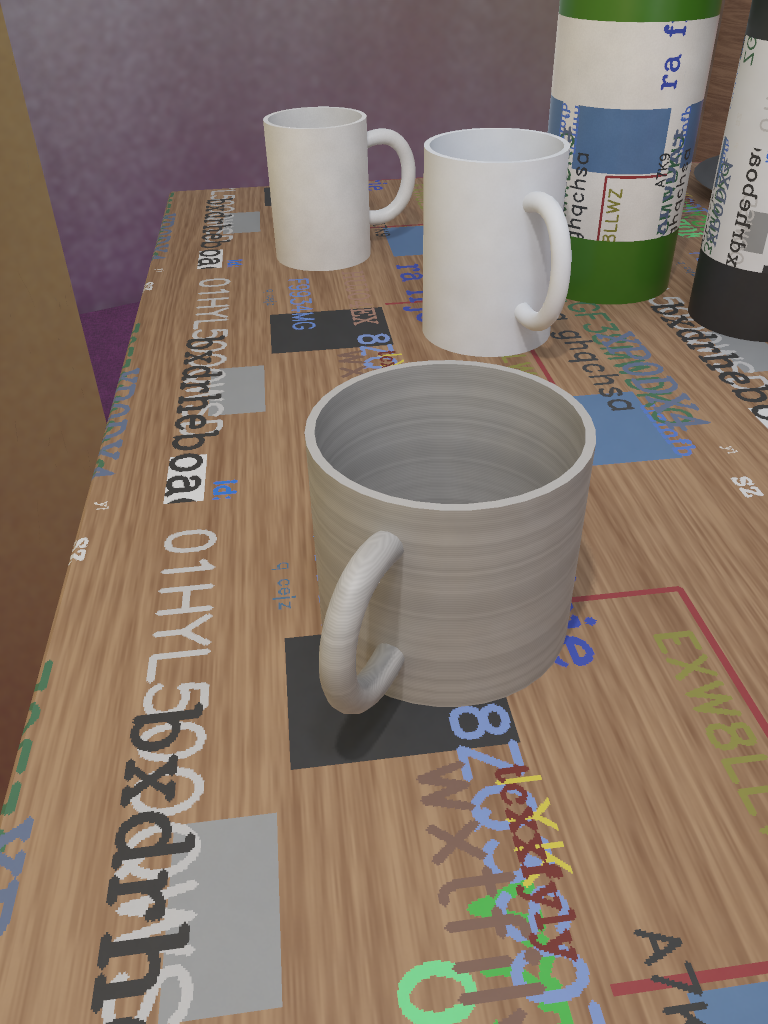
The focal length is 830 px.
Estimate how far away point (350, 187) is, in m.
0.559
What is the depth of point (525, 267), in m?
0.443
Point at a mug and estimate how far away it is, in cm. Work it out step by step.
Location: (494, 239)
Opposite edges: (497, 128), (497, 356)
Size in the image = 356 − 128 = 228 px
Actual size ≈ 12.8 cm
Distance from the camera = focal length × actual size ÷ size in the image = 830 × 12.8 ÷ 228 = 46.6 cm
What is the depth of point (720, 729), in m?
0.260
